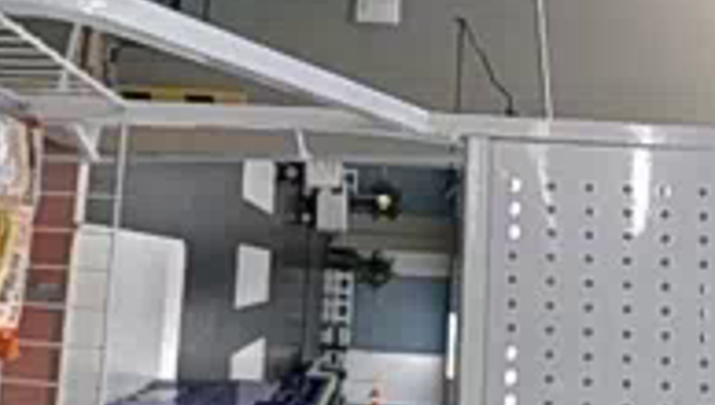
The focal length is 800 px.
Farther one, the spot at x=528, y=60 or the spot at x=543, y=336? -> The spot at x=528, y=60 is further.
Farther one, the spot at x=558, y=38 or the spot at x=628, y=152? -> The spot at x=558, y=38 is further.
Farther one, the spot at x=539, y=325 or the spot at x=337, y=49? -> The spot at x=337, y=49 is further.
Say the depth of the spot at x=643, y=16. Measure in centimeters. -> About 222 centimeters.
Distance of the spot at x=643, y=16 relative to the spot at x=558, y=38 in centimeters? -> Close to 24 centimeters.
